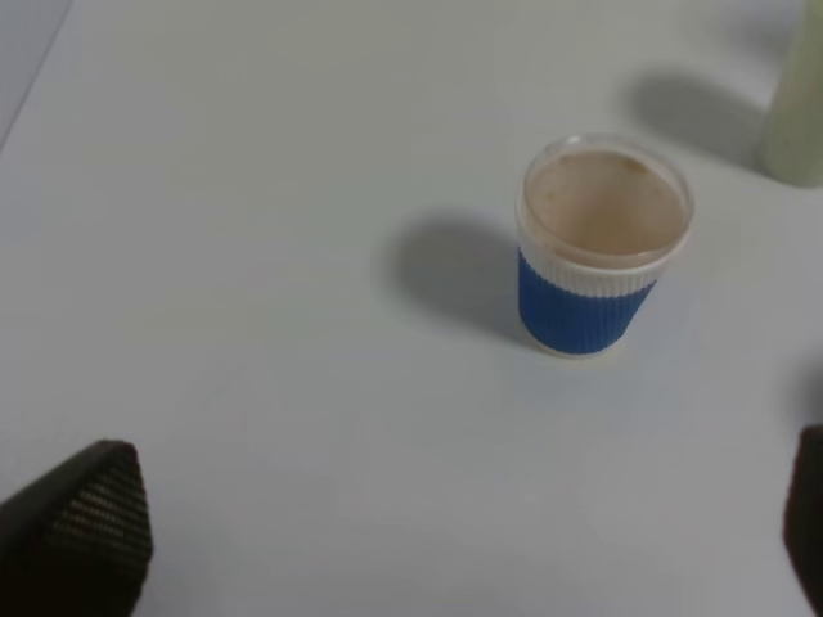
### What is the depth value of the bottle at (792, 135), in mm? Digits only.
448

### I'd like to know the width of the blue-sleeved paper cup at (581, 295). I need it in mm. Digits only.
70

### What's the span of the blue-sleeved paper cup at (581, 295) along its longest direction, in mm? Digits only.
108

